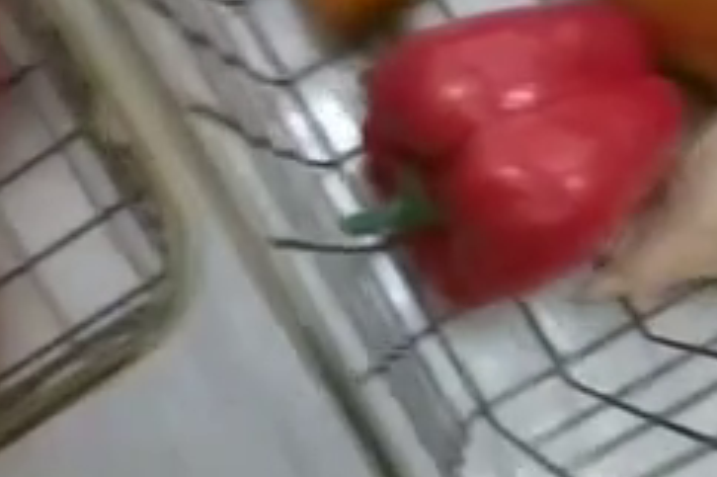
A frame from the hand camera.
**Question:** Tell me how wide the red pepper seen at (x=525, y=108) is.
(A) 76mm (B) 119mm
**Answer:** A

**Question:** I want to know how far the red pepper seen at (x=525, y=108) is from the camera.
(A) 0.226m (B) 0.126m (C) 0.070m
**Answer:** A

